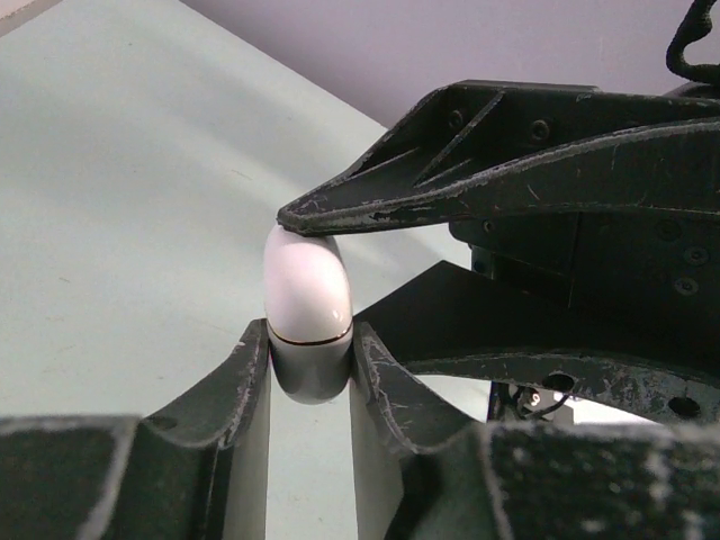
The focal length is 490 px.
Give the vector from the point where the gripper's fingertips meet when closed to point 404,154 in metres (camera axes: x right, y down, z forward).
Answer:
(0.028, -0.057, 0.011)

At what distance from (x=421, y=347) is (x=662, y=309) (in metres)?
0.072

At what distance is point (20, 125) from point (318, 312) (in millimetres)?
529

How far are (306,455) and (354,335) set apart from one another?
36.0 centimetres

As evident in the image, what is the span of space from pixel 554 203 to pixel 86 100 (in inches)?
22.67

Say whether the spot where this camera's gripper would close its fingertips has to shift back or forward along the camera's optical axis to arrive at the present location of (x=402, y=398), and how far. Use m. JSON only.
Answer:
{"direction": "back", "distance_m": 0.061}

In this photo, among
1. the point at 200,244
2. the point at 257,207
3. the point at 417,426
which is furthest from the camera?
the point at 257,207

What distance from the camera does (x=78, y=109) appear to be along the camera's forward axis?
524 millimetres

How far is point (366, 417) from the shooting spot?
0.094m

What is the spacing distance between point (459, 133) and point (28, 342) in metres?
0.396

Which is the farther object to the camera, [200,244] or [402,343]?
[200,244]

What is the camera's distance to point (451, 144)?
0.150 metres

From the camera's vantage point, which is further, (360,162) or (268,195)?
(268,195)

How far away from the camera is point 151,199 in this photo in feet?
1.670

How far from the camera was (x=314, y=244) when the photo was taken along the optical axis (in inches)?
5.08

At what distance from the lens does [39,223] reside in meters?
0.439

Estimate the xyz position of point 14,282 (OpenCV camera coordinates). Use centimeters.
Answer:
(-30.6, 1.1, 40.2)

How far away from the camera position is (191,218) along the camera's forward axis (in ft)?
1.707

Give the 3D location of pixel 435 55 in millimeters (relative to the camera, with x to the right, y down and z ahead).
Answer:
(112, -319, 728)

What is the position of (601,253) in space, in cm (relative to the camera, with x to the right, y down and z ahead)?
(7.5, -0.5, 15.7)

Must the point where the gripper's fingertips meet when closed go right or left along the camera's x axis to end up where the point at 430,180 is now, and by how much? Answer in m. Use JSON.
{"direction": "right", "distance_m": 0.034}

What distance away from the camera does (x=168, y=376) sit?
42.6 cm

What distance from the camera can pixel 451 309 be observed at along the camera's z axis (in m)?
0.173

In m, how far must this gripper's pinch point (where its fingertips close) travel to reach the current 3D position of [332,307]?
0.031

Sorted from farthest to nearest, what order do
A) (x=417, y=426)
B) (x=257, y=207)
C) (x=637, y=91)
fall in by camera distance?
(x=637, y=91) → (x=257, y=207) → (x=417, y=426)

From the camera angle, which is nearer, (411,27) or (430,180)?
(430,180)
